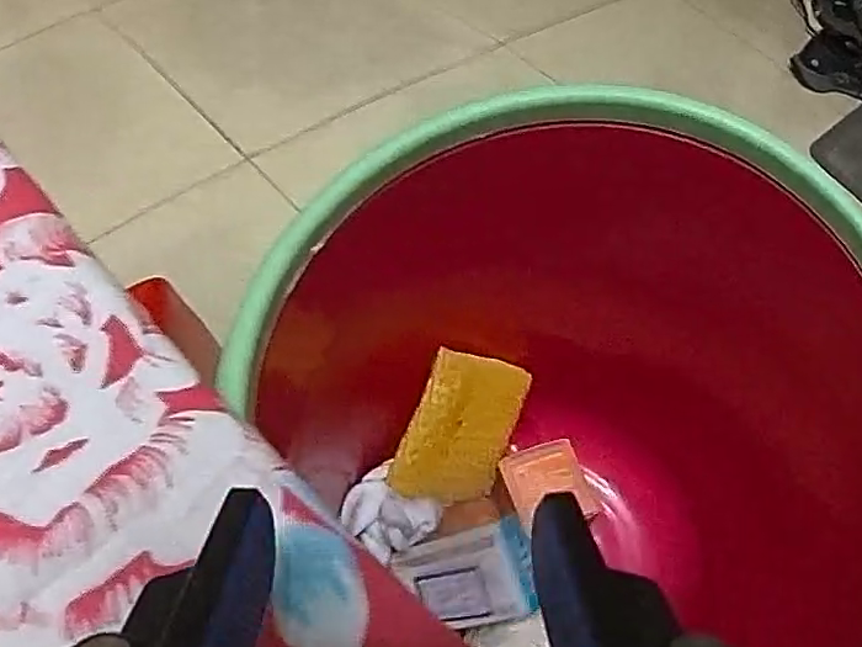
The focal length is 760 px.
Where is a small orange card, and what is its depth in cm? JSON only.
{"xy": [533, 471], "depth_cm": 41.1}
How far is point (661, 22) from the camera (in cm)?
135.0
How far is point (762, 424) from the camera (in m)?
0.323
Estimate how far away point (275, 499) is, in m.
0.150
